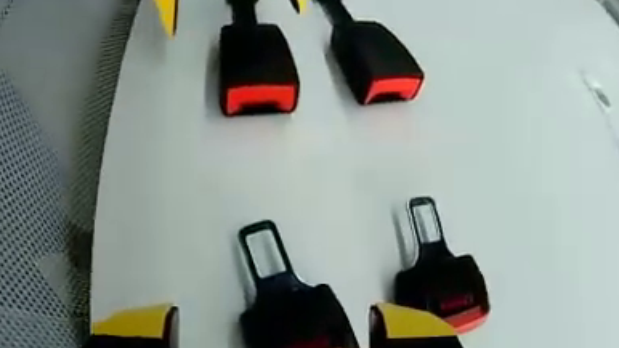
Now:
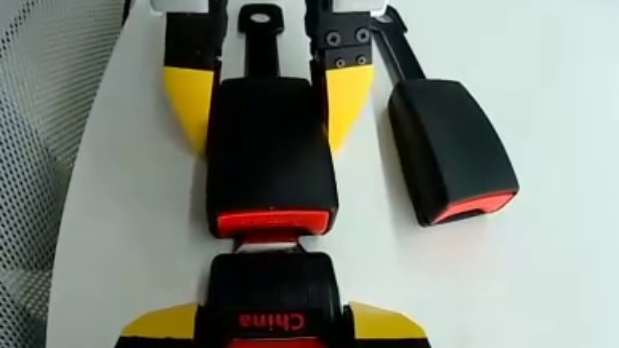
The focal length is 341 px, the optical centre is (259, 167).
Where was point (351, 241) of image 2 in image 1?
[314, 117]
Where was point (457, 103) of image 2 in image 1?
[377, 33]
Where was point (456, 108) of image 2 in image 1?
[376, 35]
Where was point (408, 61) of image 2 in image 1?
[343, 16]
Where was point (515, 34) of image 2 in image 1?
out of view
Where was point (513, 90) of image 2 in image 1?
[428, 34]
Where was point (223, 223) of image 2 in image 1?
[232, 98]
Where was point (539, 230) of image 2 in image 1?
[456, 118]
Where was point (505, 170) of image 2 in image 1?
[413, 66]
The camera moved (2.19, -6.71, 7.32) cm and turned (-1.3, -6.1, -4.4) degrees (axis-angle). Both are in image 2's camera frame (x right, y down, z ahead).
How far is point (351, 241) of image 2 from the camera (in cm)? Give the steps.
Match in image 1: (314, 117)
Lens distortion: small
With the camera's turn undone = (314, 117) rotated by (1.3, 6.1, 4.4) degrees = (356, 114)
Parallax in y = 114 − 241 = -127 px
Pixels from centre = 114 − 167 = -53 px
Depth = (focal length × move down − pixels from centre × move ahead) / parallax = (341 × (-6.71) − (-53) × 7.32) / (-127) = (-2288.11 − (-387.96)) / (-127) = -1900.15 / (-127) = 15.0 cm
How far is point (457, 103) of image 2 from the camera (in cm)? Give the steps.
Match in image 1: (377, 33)
Lens distortion: too large to triangulate
Estimated depth ≈ 14.7 cm
